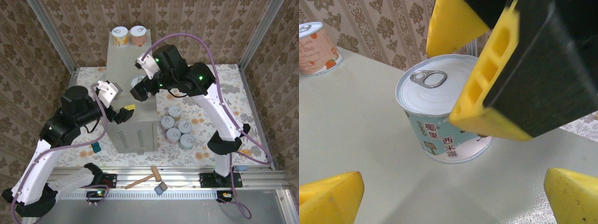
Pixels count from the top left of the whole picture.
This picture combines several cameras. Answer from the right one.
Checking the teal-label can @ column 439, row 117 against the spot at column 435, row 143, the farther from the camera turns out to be the spot at column 435, row 143.
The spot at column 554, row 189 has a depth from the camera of 8.5 cm.
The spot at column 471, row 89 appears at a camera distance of 8.6 cm.
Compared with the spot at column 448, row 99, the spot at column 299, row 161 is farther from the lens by 5.8 cm.
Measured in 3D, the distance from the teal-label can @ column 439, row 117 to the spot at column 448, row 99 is 1.5 cm.
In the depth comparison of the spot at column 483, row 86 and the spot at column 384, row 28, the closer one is the spot at column 483, row 86.
